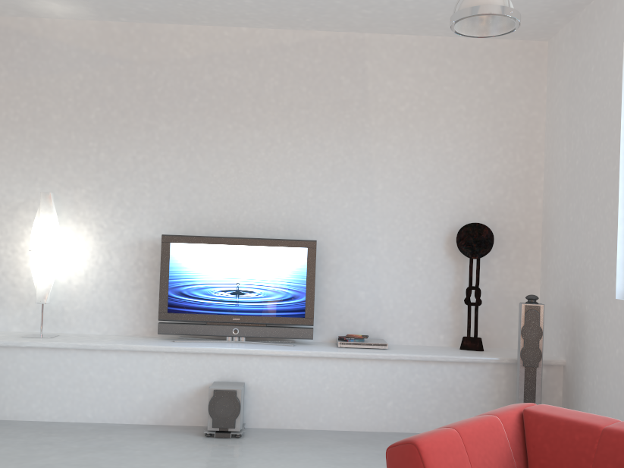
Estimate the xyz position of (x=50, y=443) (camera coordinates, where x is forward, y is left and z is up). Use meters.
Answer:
(4.84, 1.89, -1.51)

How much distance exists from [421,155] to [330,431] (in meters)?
2.60

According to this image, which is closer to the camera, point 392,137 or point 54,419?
point 54,419

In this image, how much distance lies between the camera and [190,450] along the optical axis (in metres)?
4.78

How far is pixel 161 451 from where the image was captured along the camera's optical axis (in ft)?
15.5

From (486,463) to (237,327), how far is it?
3.36m

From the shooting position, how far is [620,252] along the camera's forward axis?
4673 mm

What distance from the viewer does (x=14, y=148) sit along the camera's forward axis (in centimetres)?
615

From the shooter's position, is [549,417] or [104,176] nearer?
[549,417]

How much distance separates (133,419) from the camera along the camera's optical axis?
5468 millimetres

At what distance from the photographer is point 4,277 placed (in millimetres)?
6099

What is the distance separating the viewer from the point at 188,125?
618 centimetres

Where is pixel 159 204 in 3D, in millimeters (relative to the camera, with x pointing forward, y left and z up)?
(6145, 1386, 268)

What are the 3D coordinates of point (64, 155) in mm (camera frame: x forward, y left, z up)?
(6152, 2243, 707)

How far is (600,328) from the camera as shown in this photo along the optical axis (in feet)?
16.0

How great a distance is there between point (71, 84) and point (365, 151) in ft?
9.01

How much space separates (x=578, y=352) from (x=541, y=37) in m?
2.87

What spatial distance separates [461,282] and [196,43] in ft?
10.7

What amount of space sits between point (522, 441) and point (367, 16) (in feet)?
13.1

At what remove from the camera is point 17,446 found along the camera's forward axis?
4731 mm

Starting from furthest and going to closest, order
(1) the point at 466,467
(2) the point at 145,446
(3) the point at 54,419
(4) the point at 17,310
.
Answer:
(4) the point at 17,310
(3) the point at 54,419
(2) the point at 145,446
(1) the point at 466,467

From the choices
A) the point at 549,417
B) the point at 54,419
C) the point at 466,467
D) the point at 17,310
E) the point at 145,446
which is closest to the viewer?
the point at 466,467
